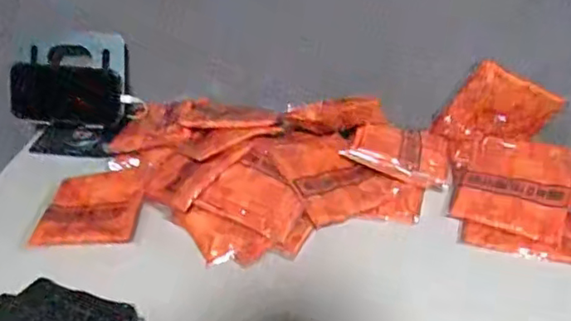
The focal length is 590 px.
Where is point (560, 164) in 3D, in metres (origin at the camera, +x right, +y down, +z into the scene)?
(0.335, 0.005, 0.715)

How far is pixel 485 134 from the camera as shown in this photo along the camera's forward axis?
787 millimetres

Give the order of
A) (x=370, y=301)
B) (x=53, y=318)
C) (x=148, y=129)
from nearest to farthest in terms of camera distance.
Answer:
1. (x=53, y=318)
2. (x=370, y=301)
3. (x=148, y=129)

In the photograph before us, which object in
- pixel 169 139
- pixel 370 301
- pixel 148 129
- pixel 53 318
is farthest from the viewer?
pixel 148 129

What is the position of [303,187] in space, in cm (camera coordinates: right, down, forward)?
(2.1, 3.2, 69.4)

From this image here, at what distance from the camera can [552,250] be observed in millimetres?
645

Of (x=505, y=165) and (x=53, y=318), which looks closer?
(x=53, y=318)

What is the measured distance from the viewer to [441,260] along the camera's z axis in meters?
0.669

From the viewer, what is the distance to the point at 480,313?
643 millimetres

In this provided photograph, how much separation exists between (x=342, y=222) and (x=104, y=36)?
41.3cm

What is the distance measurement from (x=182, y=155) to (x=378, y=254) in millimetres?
273

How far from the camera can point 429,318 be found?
650 millimetres

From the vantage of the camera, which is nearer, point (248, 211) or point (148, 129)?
point (248, 211)

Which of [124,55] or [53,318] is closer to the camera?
[53,318]

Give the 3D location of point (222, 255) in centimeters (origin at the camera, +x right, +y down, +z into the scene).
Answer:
(-6.9, 10.6, 65.2)

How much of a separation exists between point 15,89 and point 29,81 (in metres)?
0.022

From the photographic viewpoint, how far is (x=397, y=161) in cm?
76.0

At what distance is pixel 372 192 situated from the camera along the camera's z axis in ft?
2.375

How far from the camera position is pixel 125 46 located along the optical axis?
0.802 meters

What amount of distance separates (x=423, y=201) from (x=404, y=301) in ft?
0.434

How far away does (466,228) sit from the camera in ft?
2.231
